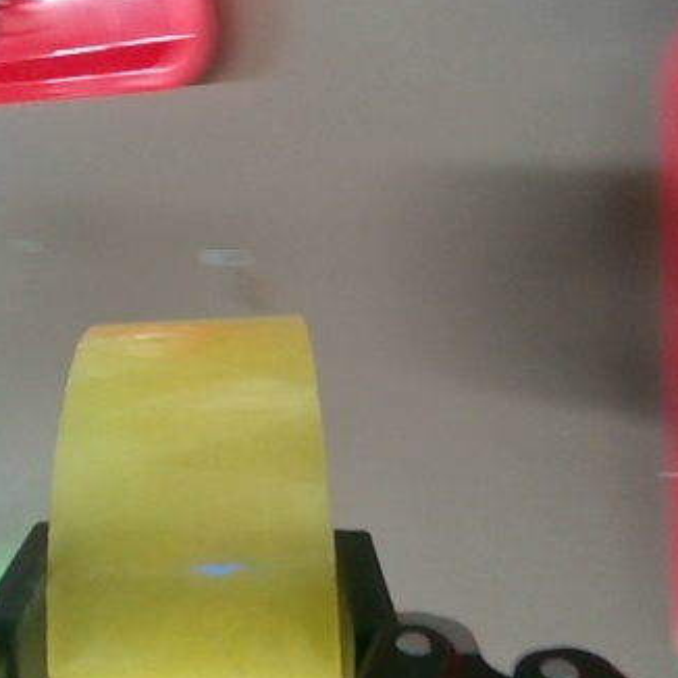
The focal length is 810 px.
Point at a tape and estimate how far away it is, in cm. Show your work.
Position in the image: (194, 591)
Opposite edges: (50, 556), (330, 543)
Apparent span = sqrt((330 - 50)^2 + (556 - 543)^2) = 280 px
Physical span ≈ 4.8 cm
Depth = focal length * physical span / apparent span = 810 * 4.8 / 280 = 13.9 cm
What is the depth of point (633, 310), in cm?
37.0
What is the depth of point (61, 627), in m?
0.13
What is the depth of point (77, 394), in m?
0.16
